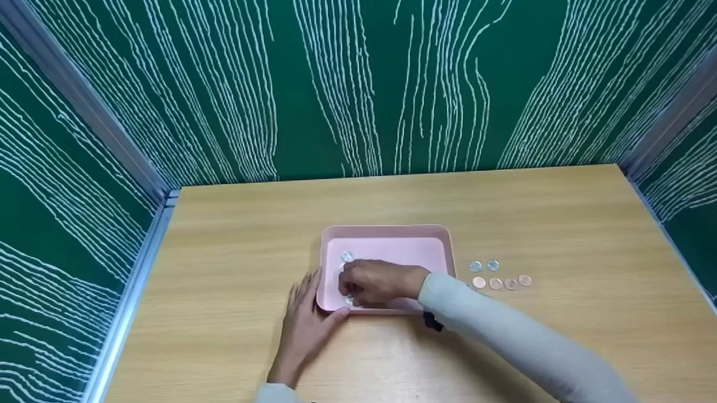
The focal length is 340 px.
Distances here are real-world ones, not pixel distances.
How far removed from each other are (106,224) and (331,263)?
1.615 ft

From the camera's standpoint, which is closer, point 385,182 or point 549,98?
point 549,98

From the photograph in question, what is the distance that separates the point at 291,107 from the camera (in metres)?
0.705

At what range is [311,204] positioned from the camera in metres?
0.832

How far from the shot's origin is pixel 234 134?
0.763m

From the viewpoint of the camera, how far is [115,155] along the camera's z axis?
0.759 m

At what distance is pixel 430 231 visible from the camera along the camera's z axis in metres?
0.753

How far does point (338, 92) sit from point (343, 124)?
8.5cm

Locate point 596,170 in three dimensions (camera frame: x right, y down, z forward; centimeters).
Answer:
(58.2, -7.5, 85.8)

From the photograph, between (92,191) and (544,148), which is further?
(544,148)

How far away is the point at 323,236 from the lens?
29.87 inches

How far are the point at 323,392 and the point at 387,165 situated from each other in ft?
1.691

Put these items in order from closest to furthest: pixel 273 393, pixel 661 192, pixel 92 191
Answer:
pixel 273 393 → pixel 92 191 → pixel 661 192

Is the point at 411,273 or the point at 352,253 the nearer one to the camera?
the point at 411,273

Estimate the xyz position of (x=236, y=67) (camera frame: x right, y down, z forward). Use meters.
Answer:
(-0.227, -0.249, 0.628)

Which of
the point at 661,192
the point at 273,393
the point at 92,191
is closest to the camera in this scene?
the point at 273,393

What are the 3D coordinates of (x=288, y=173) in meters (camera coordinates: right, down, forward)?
(-0.182, -0.072, 0.884)

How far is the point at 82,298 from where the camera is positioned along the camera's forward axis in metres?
0.662

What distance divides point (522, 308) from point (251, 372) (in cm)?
52.2

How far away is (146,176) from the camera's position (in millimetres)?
844

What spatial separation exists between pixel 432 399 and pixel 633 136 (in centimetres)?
73.6

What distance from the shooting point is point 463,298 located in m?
0.526

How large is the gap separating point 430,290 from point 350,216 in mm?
299
